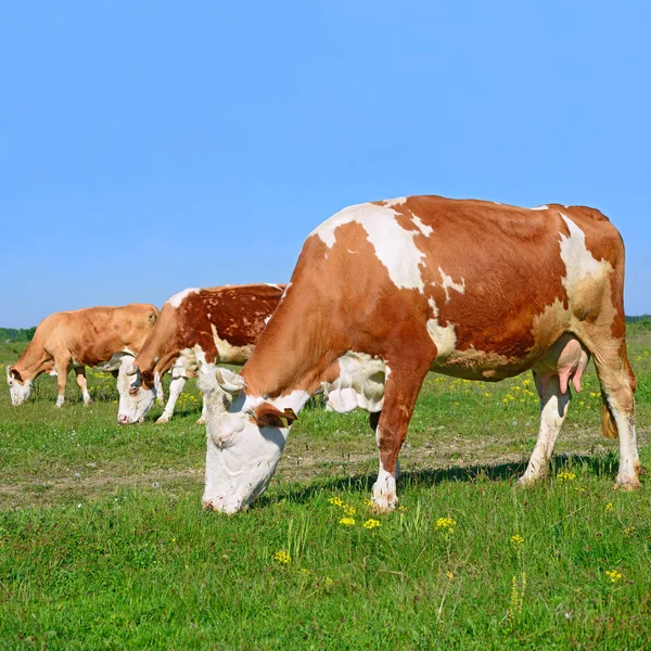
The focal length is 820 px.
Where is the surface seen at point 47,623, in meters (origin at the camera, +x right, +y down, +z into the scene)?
(-1.64, 1.75, 4.84)

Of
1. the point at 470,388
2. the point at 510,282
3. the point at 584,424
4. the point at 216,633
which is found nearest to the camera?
the point at 216,633

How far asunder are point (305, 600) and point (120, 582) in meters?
1.42

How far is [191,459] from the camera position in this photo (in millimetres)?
11891

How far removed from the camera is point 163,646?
14.9 feet

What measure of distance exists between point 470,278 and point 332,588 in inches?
141

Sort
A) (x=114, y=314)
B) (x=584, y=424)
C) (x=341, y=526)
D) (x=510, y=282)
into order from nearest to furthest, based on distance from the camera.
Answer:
(x=341, y=526) < (x=510, y=282) < (x=584, y=424) < (x=114, y=314)

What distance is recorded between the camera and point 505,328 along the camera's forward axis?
7934mm

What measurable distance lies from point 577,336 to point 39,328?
17.2 meters

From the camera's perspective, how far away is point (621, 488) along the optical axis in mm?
8008

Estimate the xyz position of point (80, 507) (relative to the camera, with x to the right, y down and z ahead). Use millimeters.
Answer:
(-2273, 1688, 7645)

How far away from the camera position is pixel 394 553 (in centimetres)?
578

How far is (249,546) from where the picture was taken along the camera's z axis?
622 centimetres

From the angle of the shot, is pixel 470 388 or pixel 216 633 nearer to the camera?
pixel 216 633

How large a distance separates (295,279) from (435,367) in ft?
5.24

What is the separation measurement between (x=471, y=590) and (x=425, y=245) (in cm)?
363

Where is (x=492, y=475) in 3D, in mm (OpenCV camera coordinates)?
(1859, 1677, 9188)

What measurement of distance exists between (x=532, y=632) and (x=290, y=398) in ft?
12.0

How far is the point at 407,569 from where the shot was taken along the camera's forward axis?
5547 millimetres

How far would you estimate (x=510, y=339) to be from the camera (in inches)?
314

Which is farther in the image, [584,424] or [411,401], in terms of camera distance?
[584,424]

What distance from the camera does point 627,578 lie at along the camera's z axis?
5020 millimetres

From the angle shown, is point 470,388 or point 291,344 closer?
point 291,344
